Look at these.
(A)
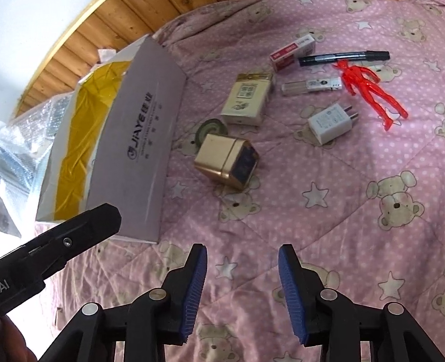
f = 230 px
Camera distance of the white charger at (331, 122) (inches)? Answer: 8.8 in
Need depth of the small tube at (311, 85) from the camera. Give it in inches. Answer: 10.4 in
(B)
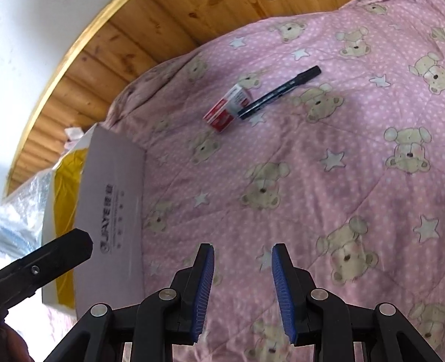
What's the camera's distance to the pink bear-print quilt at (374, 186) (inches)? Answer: 7.7 in
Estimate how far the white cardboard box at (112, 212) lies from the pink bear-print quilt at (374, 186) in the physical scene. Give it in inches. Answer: 13.8 in
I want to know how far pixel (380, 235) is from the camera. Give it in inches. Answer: 7.0 in
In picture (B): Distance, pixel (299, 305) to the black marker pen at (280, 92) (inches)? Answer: 11.3 in
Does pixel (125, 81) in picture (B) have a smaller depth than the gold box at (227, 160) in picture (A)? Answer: nope
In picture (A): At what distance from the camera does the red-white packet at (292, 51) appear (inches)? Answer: 10.5 in
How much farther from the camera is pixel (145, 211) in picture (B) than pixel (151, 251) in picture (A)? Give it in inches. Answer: 2.6 in
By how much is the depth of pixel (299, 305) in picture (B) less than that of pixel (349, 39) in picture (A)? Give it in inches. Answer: 7.6 in
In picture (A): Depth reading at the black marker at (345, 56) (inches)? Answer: 9.9 in
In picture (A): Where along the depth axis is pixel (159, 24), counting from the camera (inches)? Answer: 17.4 in
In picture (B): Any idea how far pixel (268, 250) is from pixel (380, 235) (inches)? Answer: 4.7 in
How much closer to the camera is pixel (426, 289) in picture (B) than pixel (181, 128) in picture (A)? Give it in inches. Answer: 9.1 in
